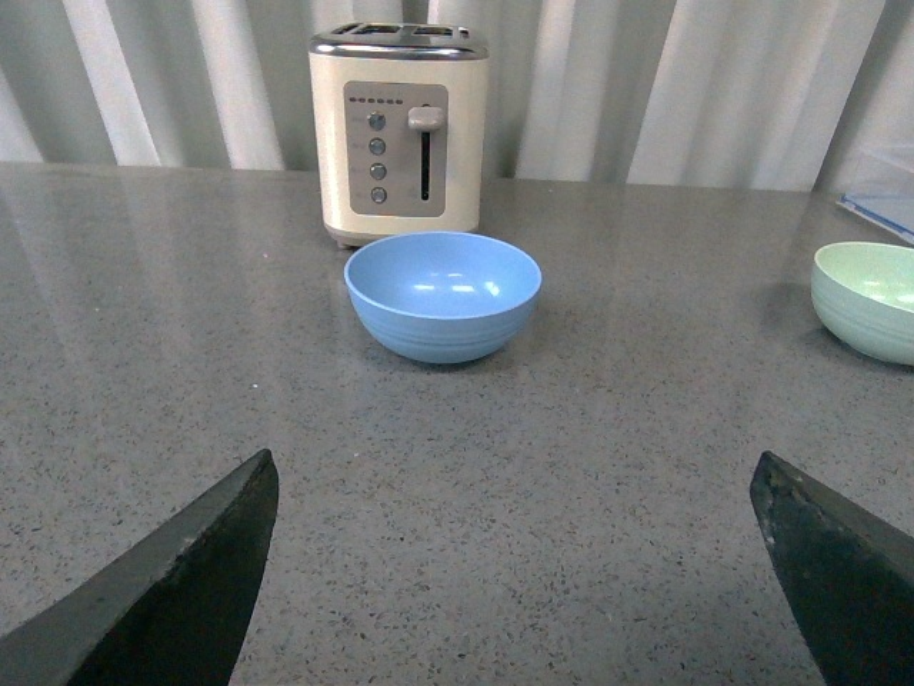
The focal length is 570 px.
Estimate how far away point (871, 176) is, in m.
0.77
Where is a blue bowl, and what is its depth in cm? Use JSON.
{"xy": [444, 296], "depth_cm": 45.2}
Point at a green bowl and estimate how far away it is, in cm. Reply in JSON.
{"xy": [870, 299], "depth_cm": 38.1}
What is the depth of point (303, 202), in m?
0.69
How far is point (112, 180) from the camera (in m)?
0.74
